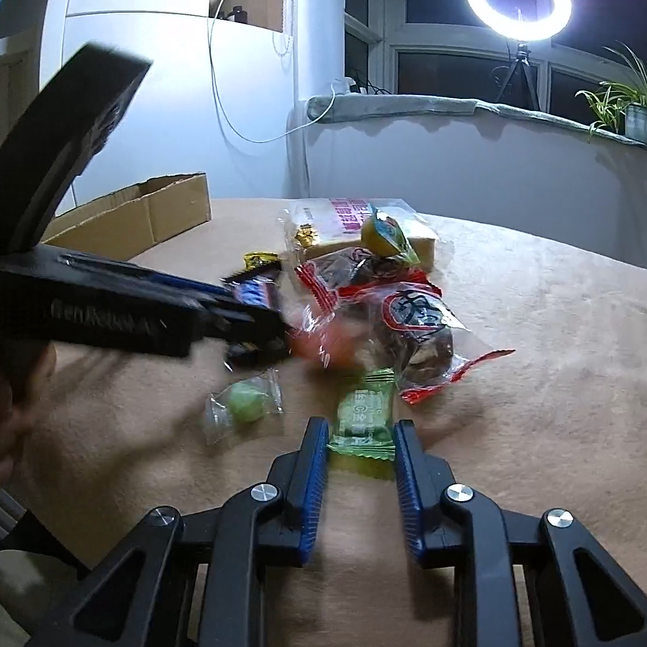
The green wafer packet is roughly 2.2 centimetres across.
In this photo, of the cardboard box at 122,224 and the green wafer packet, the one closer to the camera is the green wafer packet.
